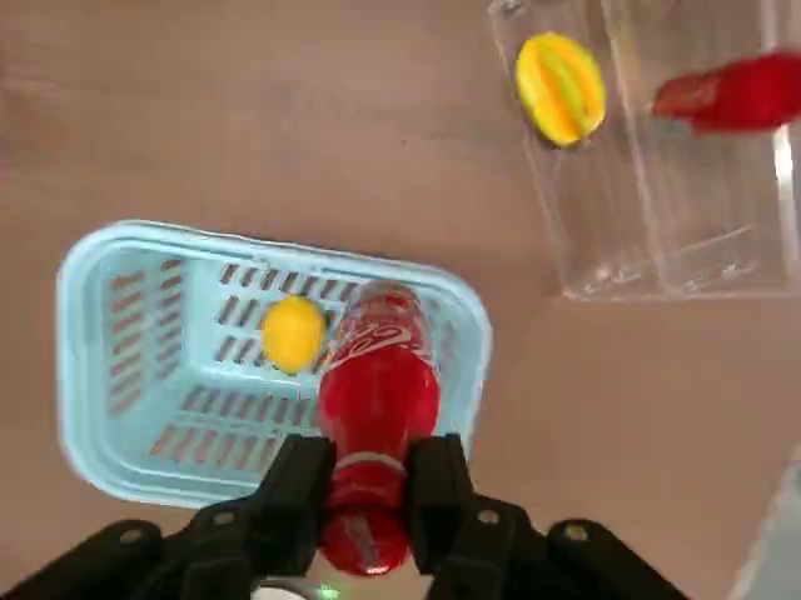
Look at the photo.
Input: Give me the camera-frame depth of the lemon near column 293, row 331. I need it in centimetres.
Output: roughly 49.5 centimetres
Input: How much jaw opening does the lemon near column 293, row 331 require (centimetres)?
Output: roughly 6.6 centimetres
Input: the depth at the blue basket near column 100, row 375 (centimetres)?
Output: roughly 39.0 centimetres
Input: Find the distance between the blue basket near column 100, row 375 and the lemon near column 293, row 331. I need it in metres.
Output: roughly 0.172 metres
